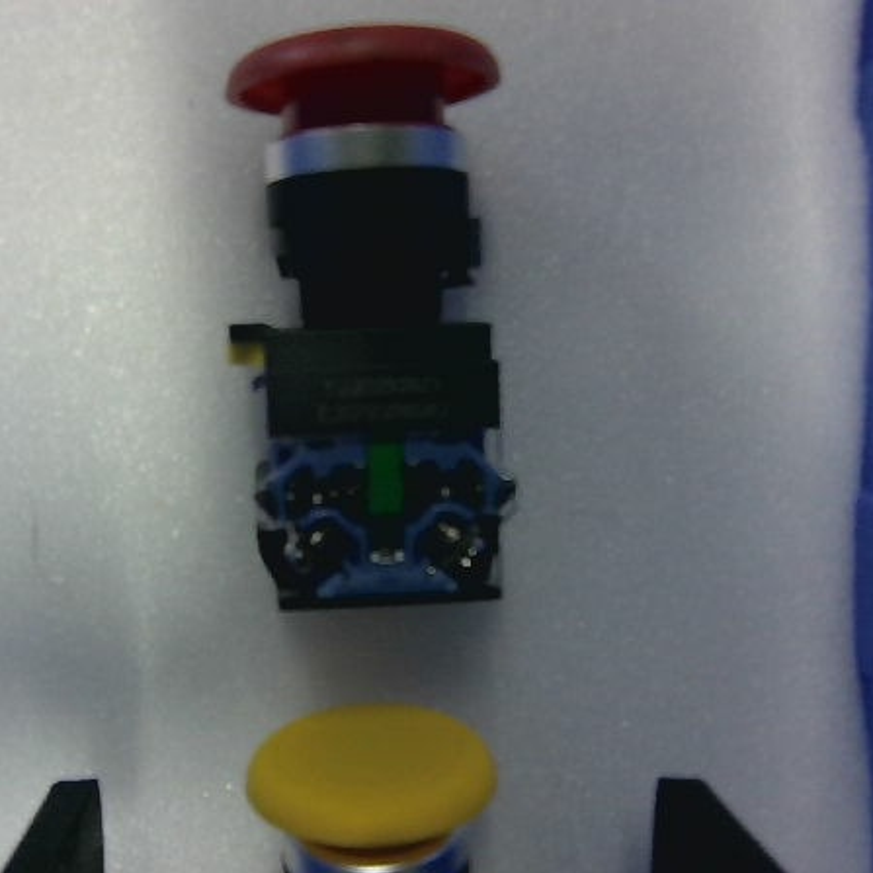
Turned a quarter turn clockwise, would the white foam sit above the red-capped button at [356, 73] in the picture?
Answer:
yes
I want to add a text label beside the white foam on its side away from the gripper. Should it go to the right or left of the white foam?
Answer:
left
